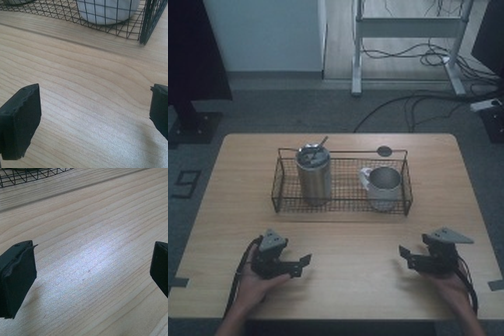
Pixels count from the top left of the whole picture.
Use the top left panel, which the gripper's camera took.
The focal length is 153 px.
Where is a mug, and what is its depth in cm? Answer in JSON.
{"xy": [107, 8], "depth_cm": 17.7}
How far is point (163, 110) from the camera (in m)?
0.083
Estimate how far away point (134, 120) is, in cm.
12.2
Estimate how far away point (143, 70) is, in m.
0.150
